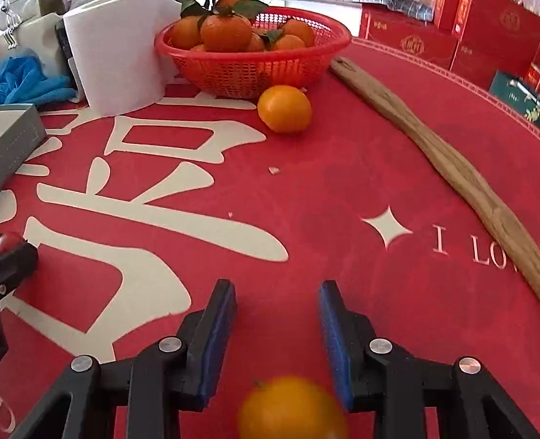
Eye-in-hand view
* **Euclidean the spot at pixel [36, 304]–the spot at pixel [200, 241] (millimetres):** 101
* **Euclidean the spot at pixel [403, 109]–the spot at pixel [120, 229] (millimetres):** 224
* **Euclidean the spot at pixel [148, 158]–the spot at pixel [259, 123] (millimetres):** 82
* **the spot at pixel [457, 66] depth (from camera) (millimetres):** 995
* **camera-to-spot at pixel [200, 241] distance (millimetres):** 148
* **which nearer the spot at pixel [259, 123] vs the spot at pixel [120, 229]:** spot at pixel [120, 229]
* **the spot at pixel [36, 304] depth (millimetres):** 120
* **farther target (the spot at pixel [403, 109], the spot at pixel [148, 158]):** spot at pixel [403, 109]
